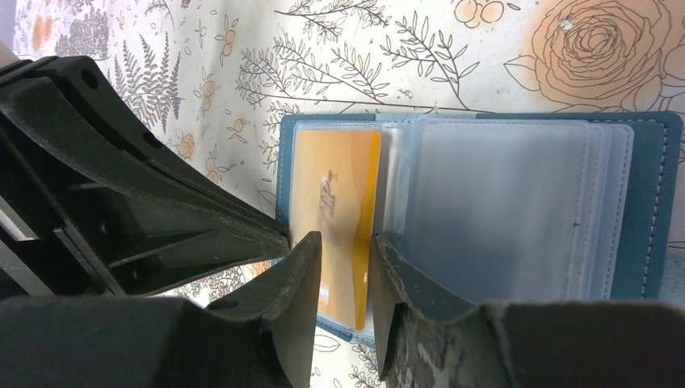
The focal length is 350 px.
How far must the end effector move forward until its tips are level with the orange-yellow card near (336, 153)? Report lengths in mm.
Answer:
33 millimetres
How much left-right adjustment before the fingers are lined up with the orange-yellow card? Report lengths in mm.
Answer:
3 millimetres to the left
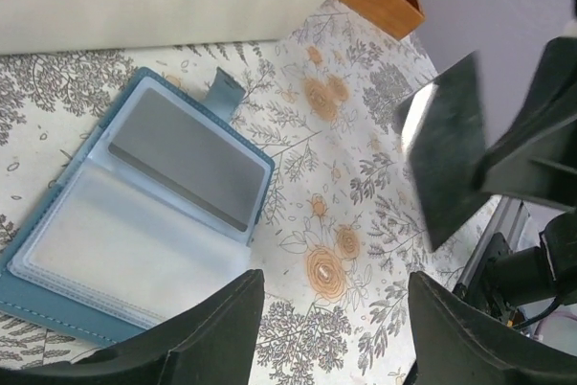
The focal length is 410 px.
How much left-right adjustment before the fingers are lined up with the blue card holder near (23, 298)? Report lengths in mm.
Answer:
123 millimetres to the left
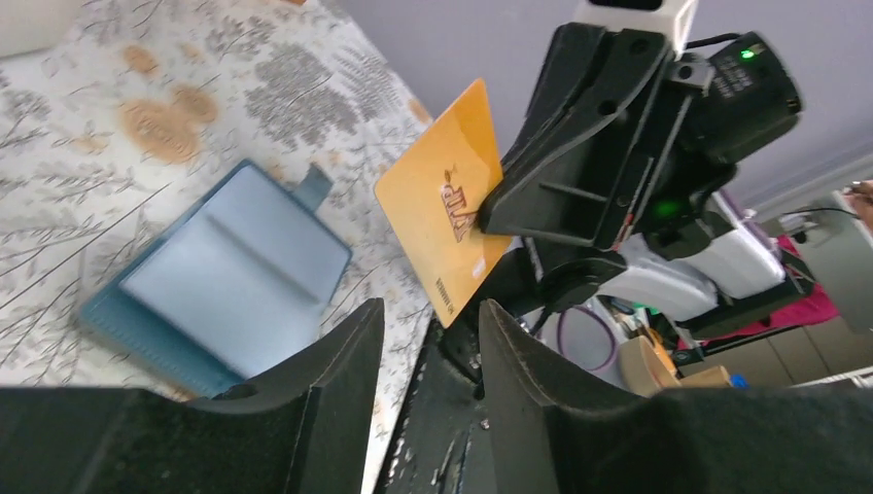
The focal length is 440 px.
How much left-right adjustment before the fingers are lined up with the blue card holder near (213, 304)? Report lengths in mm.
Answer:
114 millimetres to the left
